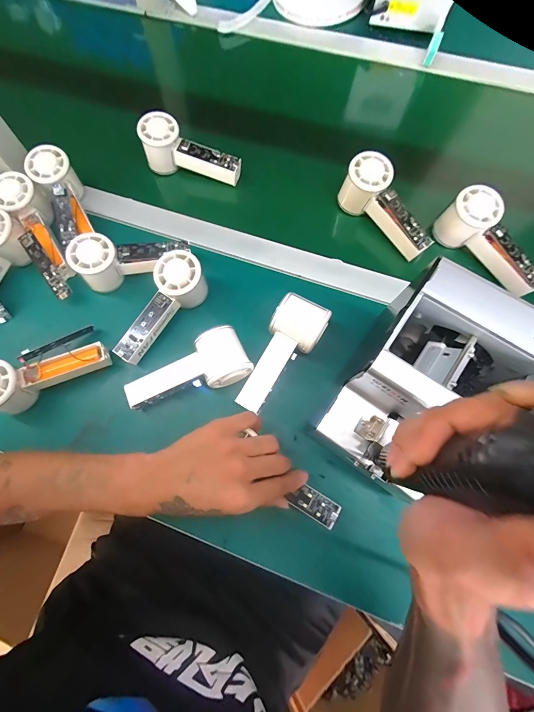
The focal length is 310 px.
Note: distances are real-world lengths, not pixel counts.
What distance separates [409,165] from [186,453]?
3.020ft

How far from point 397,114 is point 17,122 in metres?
0.877

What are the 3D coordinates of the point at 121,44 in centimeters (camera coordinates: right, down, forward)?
(-35.4, -74.7, 72.0)

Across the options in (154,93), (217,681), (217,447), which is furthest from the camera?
(154,93)

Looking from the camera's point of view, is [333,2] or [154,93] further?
[154,93]

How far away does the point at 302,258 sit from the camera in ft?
1.463

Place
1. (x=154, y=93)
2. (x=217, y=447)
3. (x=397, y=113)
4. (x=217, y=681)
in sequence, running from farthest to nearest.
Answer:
(x=154, y=93) > (x=397, y=113) > (x=217, y=681) > (x=217, y=447)

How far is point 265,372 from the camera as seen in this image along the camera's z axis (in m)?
0.364

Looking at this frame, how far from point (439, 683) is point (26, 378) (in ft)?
1.455

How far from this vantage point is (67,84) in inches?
28.56

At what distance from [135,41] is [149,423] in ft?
2.940

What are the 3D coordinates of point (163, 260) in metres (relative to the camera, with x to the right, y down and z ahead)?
(-0.126, -0.114, 0.363)

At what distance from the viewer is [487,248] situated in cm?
42.7

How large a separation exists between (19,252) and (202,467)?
0.402m

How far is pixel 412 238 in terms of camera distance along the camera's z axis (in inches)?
16.63

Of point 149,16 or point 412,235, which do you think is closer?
point 412,235

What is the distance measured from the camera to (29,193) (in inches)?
15.43

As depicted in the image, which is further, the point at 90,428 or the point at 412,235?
the point at 412,235

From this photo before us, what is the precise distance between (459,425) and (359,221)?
40.1 centimetres

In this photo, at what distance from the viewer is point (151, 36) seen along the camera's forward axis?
2.117 feet

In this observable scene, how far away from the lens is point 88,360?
361 millimetres

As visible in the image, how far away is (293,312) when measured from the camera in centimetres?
36.3

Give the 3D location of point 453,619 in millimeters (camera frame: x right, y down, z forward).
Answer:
(97, 140, 172)
